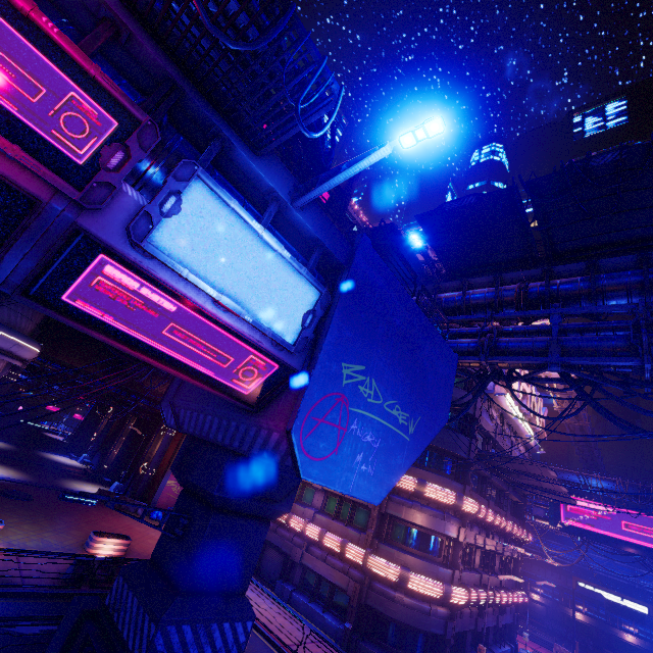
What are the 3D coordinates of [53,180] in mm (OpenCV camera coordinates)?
(-3327, -1785, 3980)

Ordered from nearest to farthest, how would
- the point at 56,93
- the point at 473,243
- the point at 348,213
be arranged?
the point at 56,93, the point at 473,243, the point at 348,213

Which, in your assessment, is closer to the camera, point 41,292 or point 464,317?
point 41,292

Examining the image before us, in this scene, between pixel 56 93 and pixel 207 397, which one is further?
pixel 207 397

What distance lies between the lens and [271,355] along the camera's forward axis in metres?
6.70

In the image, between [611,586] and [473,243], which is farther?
[611,586]

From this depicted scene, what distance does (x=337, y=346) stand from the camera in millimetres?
7758

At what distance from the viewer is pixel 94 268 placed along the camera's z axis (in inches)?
191

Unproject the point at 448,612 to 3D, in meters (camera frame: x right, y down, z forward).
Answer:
(6.91, 16.23, 18.52)

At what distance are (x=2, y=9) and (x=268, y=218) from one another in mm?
4149

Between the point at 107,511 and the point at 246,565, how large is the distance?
79.1 feet

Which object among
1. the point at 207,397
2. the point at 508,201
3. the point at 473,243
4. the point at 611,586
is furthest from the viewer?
the point at 611,586

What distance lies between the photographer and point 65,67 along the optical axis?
4012 mm

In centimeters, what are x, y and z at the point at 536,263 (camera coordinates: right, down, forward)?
(939, -281, 1462)

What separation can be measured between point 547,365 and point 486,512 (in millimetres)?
13656

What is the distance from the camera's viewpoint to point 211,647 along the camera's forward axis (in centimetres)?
812

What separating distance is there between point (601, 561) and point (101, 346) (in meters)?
67.9

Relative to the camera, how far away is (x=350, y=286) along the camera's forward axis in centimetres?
826

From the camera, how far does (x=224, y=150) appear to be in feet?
20.3

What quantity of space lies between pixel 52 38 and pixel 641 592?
6940cm

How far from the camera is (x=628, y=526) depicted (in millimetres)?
30156

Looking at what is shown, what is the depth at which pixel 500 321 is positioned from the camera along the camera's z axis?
609 inches

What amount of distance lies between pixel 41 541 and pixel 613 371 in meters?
28.0
